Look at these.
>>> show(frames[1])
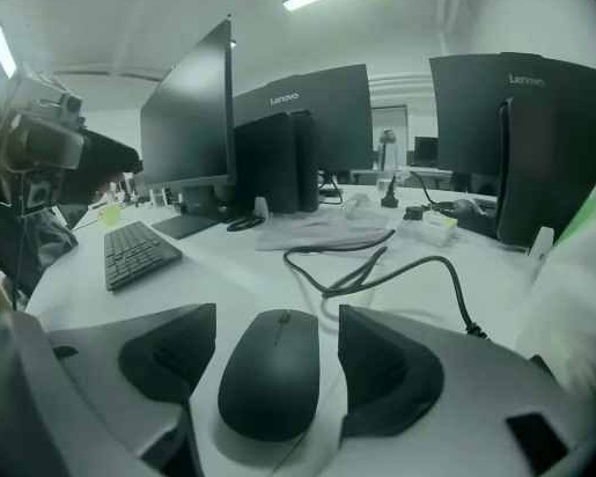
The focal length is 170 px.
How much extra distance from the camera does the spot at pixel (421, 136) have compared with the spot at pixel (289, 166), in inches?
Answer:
78.4 inches more distance.
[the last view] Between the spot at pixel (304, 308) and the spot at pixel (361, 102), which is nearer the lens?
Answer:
The spot at pixel (304, 308) is nearer.
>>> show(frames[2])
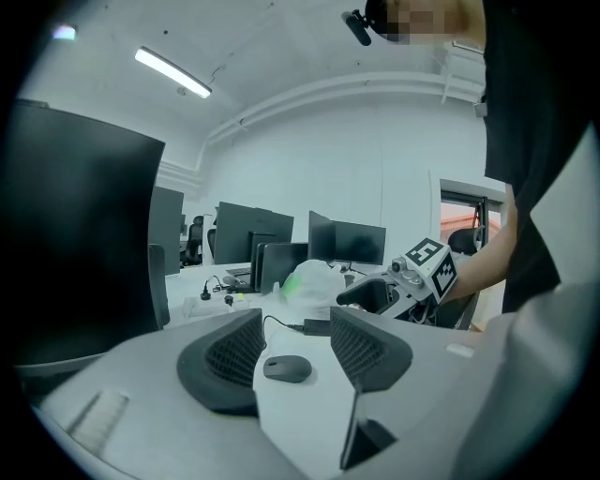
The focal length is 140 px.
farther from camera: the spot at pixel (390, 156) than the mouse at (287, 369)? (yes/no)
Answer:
Yes
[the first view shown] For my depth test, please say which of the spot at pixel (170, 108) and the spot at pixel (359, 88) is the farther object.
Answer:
The more distant is the spot at pixel (359, 88).
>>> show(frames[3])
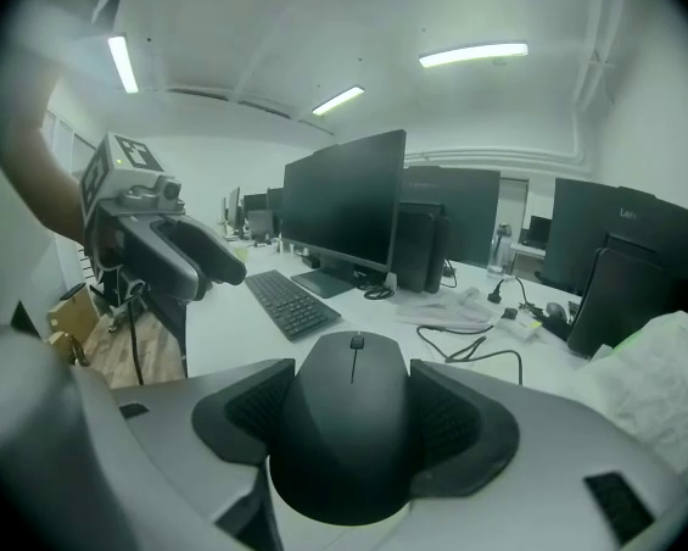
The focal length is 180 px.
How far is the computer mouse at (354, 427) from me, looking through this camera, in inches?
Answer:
The depth is 2.4 inches.
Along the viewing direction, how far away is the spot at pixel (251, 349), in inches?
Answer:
Estimated at 12.9 inches.
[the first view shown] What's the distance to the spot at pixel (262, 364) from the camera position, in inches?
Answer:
Around 4.0 inches.
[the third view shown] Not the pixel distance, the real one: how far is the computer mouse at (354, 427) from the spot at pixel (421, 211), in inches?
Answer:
Just about 25.6 inches.
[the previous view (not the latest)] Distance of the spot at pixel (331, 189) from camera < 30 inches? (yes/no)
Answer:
No
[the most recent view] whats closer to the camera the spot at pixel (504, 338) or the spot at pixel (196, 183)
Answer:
The spot at pixel (504, 338), I think.
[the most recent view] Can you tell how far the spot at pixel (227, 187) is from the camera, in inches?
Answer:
It's about 114.1 inches away.
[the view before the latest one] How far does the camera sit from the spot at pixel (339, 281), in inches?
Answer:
Looks like 21.1 inches.
